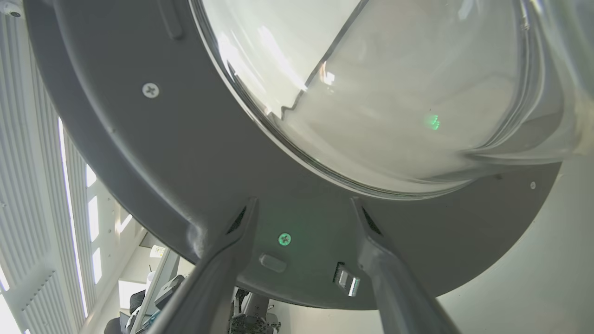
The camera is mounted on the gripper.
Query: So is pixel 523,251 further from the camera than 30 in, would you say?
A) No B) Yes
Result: A)
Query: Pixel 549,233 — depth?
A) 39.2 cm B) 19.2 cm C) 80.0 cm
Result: A)
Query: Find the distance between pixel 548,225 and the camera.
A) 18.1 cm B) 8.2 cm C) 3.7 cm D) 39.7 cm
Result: D)
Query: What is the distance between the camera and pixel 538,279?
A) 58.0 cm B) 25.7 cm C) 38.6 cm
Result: C)
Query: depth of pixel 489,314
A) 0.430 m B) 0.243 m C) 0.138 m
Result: A)
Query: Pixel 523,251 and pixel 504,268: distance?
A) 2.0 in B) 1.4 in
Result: A)
